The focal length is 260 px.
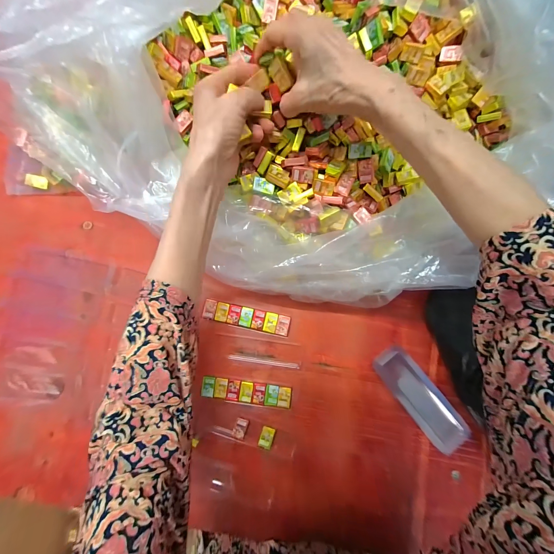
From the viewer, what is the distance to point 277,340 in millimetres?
357

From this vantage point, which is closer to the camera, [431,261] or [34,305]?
[431,261]

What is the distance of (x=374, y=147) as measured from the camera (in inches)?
12.26

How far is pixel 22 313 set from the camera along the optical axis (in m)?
0.359

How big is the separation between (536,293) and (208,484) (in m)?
0.420

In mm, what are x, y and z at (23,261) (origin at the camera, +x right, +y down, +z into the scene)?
(-351, -21, 360)

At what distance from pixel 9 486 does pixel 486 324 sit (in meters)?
0.598

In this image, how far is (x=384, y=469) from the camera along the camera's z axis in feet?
1.135

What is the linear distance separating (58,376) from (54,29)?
395 millimetres

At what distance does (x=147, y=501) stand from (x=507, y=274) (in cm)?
30.5

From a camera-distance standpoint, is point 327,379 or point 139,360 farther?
point 327,379

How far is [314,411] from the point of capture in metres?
0.349

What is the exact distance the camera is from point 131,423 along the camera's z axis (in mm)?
202

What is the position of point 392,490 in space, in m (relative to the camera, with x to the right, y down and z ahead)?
(0.152, 0.281, 0.343)

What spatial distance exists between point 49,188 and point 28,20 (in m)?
0.250

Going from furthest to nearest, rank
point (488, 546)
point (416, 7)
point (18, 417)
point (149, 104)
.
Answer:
point (18, 417) > point (416, 7) > point (149, 104) > point (488, 546)

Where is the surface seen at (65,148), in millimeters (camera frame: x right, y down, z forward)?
(-229, -139, 282)

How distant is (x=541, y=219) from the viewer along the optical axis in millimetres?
174

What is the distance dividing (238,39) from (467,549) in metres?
0.542

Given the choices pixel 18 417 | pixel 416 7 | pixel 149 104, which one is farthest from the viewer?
pixel 18 417

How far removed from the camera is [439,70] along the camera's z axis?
1.071 ft

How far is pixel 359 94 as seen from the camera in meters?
0.211
